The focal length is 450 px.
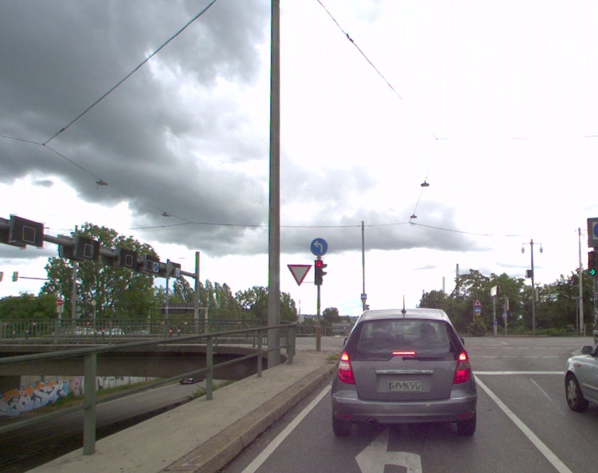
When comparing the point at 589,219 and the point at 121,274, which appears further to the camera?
the point at 121,274

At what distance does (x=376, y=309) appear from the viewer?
5675 mm

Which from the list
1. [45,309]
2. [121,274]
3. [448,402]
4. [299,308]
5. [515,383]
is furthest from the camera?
[121,274]

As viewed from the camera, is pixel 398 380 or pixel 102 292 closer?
pixel 398 380

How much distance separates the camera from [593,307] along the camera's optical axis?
42.4 meters

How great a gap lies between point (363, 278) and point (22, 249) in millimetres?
27962

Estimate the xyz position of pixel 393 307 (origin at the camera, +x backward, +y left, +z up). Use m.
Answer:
(-6.12, -1.34, -0.96)

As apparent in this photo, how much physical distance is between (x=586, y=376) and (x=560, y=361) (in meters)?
7.99

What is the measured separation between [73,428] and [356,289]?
24885 mm

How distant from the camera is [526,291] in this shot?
51.1 meters

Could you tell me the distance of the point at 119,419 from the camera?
38929mm

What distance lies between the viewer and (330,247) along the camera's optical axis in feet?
52.6

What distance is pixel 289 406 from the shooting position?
6.72 meters

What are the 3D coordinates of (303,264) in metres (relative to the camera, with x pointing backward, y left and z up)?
(-15.83, -0.29, -0.96)

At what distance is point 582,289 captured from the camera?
4135cm

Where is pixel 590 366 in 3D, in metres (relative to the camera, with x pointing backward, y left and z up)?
(-5.20, -3.92, -1.68)

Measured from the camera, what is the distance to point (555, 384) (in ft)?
25.8

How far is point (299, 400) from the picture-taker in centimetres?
728

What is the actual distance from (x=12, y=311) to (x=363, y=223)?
160 ft

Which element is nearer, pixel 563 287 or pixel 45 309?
pixel 563 287

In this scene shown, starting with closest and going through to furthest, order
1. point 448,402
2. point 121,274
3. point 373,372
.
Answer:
point 448,402
point 373,372
point 121,274

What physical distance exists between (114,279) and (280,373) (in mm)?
79515

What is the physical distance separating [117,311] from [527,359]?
78.1 metres
